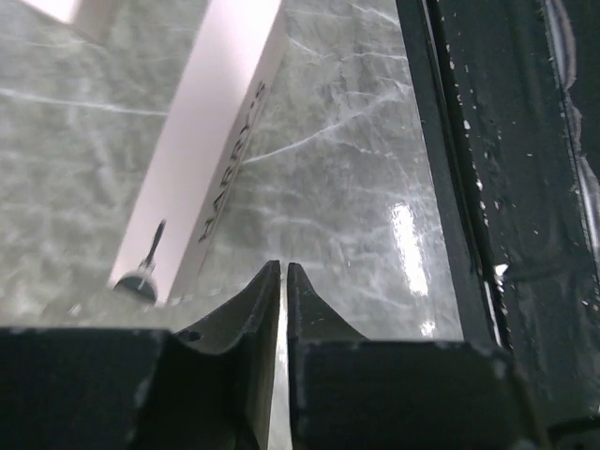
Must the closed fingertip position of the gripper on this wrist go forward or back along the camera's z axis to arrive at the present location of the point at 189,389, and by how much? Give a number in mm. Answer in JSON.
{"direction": "back", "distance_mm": 104}

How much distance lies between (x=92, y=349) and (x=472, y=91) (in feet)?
0.826

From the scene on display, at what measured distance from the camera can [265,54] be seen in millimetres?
187

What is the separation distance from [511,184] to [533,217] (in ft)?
0.087

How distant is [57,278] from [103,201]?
64mm

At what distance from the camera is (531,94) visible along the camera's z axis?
22.6 centimetres

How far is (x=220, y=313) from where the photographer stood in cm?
9.1

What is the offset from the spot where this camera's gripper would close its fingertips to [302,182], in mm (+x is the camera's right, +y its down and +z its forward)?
(8, -47, 89)

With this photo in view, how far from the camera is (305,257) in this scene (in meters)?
0.244

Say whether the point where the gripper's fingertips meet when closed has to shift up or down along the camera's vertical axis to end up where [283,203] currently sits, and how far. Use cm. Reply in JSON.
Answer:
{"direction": "up", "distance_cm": 3.3}

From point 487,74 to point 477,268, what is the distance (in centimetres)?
12.3

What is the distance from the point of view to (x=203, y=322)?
0.283 ft

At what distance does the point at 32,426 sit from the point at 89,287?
0.838 feet

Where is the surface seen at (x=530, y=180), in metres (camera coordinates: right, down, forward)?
(0.147, -0.030, 0.231)

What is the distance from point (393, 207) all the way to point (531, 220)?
89mm

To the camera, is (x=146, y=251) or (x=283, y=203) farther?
(x=283, y=203)

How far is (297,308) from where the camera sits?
95 mm

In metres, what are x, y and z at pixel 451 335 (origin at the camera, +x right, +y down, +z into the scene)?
(0.103, 0.073, 0.246)

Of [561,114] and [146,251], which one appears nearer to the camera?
[146,251]

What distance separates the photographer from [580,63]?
219mm

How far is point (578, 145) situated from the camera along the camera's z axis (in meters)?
0.225

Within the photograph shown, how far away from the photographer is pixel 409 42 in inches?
9.00

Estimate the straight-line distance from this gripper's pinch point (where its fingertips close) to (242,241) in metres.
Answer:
0.100

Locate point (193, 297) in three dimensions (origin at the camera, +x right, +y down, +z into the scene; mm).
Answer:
(-71, 48, 249)
